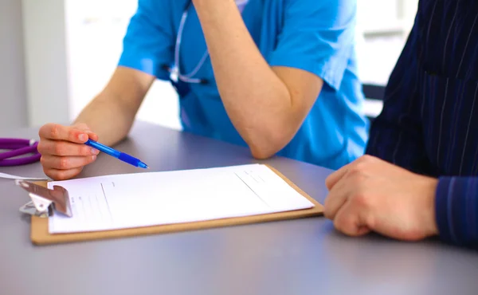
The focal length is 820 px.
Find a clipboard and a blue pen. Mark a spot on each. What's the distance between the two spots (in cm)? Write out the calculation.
Clipboard: at (49, 239), depth: about 79.6 cm
Blue pen: at (116, 154), depth: about 99.3 cm
Gap across the image: about 8.9 cm
Depth gap = 99.3 - 79.6 = 19.7 cm
Distance = sqrt(gap across the image^2 + depth gap^2) = sqrt(8.9^2 + 19.7^2) = 21.6 cm
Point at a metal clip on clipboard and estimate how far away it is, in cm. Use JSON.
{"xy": [45, 200], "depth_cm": 84.8}
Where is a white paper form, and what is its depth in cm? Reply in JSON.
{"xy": [174, 198], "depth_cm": 90.0}
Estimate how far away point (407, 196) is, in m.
0.789
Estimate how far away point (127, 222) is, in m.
0.829
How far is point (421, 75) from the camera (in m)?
1.094
